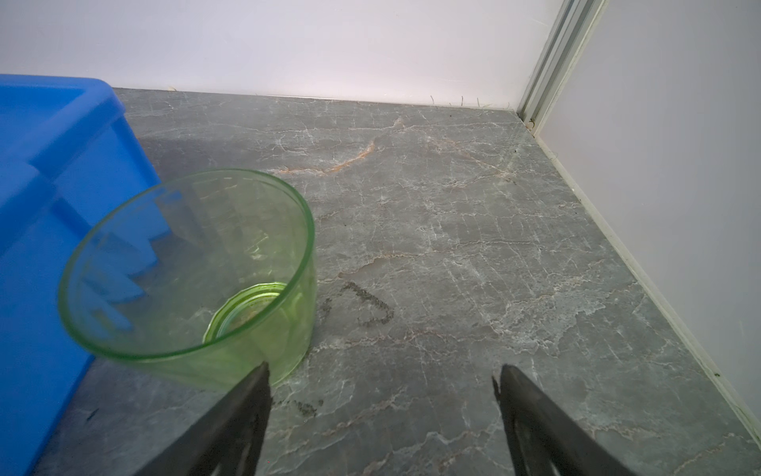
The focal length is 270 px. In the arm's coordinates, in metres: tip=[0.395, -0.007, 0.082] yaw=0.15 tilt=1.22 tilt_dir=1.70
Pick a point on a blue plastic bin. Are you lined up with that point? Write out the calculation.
Blue plastic bin: pixel (75, 164)
Where the gripper would land if lowered straight down: (375, 422)
Error right in the image ≈ -0.152 m
Error up in the image ≈ 0.085 m
Image right, in the arm's axes = (cos(yaw), sin(yaw)) = (cos(0.15), sin(0.15)) = (0.989, 0.149)
Image up, in the arm's axes = (-sin(yaw), cos(yaw)) = (-0.149, 0.989)
Move = error right × image right + error up × image up = -0.152 × (0.989, 0.149) + 0.085 × (-0.149, 0.989) = (-0.163, 0.061) m
Target = tip + move = (0.395, -0.007) + (-0.163, 0.061) = (0.232, 0.054) m
Length of the move = √((-0.163)² + 0.061²) = 0.174 m
Lined up (within 0.02 m)? 0.174 ≥ 0.02, so no
